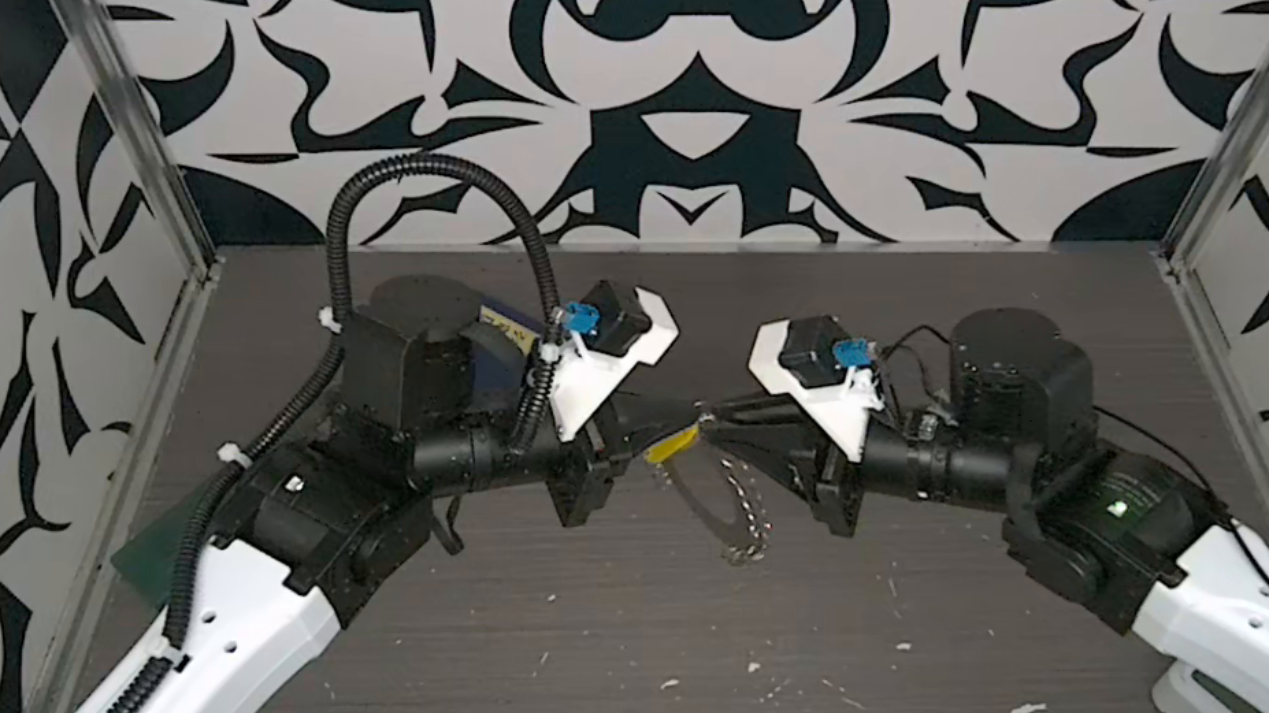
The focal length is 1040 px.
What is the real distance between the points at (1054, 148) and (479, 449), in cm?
86.7
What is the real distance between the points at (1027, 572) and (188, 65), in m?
0.96
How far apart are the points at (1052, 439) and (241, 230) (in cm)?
104.3
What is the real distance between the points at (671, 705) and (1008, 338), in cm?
50.2
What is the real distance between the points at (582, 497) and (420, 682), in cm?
40.7
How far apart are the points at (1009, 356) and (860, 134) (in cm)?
67.9
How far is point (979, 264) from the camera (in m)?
1.27
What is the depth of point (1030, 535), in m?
0.54
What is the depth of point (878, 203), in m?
1.24
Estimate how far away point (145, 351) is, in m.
1.19
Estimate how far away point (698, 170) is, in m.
1.18
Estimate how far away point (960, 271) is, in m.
1.25
